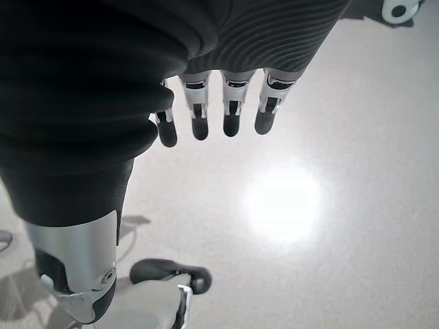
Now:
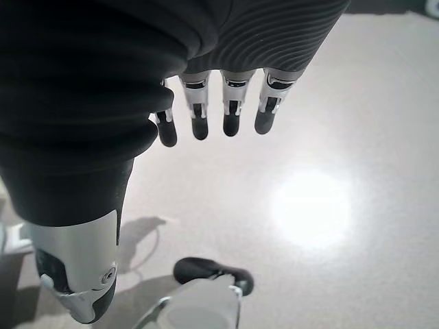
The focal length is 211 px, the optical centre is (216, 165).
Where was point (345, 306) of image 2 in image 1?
[296, 298]
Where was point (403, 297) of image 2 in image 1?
[348, 286]
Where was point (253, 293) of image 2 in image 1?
[210, 290]
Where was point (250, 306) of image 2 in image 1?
[207, 303]
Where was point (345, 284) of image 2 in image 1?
[297, 276]
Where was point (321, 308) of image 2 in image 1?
[274, 300]
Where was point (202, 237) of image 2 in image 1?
[160, 237]
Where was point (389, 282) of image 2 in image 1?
[336, 273]
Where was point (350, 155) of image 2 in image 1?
[305, 155]
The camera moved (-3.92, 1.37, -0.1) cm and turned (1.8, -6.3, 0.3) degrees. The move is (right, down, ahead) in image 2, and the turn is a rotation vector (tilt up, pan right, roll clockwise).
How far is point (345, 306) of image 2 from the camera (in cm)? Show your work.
In image 1: (296, 298)
Lens distortion: small
Without the rotation = (296, 298) rotated by (-1.8, 6.3, -0.3) degrees = (327, 314)
Parallax in x = 327 - 345 = -18 px
Pixels from centre = 327 - 216 = 111 px
Depth = (focal length × move right - pixels from centre × move ahead) / parallax = (211 × (-3.92) - 111 × (-0.1)) / (-18) = (-827.12 - (-11.1)) / (-18) = -816.02 / (-18) = 45.3 cm
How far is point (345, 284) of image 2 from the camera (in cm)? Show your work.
In image 1: (297, 276)
Lens distortion: small
Without the rotation = (297, 276) rotated by (-1.8, 6.3, -0.3) degrees = (327, 290)
Parallax in x = 327 - 345 = -18 px
Pixels from centre = 327 - 216 = 111 px
Depth = (focal length × move right - pixels from centre × move ahead) / parallax = (211 × (-3.92) - 111 × (-0.1)) / (-18) = (-827.12 - (-11.1)) / (-18) = -816.02 / (-18) = 45.3 cm
